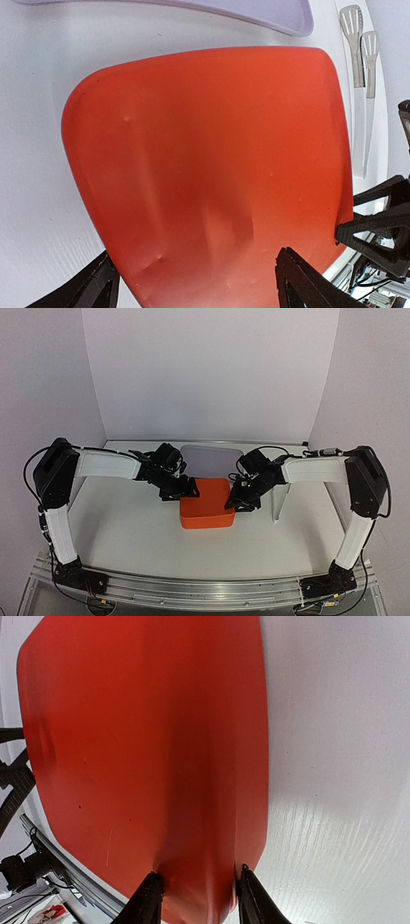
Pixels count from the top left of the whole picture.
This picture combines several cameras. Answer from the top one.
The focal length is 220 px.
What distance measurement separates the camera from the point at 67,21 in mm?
108

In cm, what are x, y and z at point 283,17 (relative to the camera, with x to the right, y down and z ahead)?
(9.2, -14.5, 19.7)

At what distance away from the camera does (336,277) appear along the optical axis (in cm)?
32.9

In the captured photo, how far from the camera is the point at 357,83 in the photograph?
0.28 metres

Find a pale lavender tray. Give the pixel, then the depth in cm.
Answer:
(256, 16), 17.9 cm

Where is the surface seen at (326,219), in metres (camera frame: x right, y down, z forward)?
(0.098, 0.053, 0.143)

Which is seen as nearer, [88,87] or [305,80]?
[88,87]

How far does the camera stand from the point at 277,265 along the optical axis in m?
0.09

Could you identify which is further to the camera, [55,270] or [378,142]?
[378,142]

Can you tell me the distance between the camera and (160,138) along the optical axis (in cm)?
8.4

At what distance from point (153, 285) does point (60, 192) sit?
0.269ft

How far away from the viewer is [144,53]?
13.6 cm

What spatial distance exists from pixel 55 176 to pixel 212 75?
4.30 inches

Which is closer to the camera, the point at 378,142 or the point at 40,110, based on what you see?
the point at 40,110

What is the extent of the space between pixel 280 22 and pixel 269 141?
6.45 inches

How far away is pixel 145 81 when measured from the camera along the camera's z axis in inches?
3.13

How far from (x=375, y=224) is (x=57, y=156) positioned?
233 mm

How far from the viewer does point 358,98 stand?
281 millimetres
